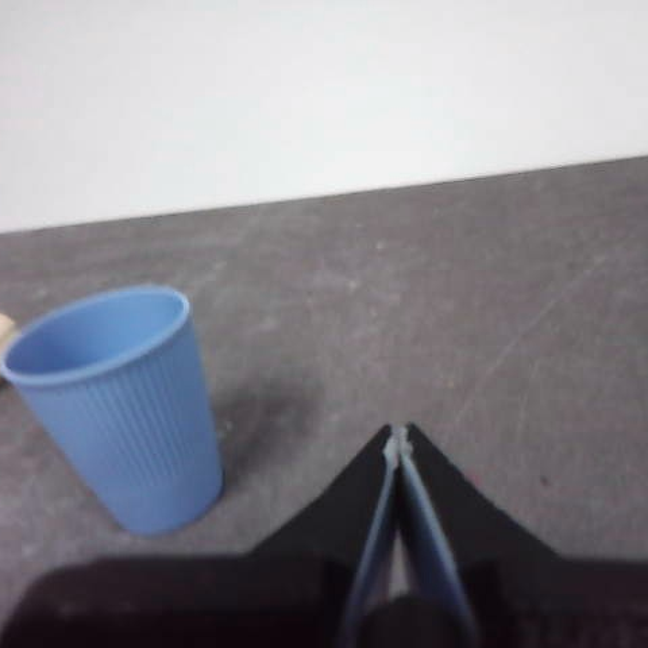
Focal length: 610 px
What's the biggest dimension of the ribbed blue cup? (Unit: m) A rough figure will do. Around 0.12m long.
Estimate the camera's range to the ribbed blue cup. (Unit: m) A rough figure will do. It's 0.26m away.
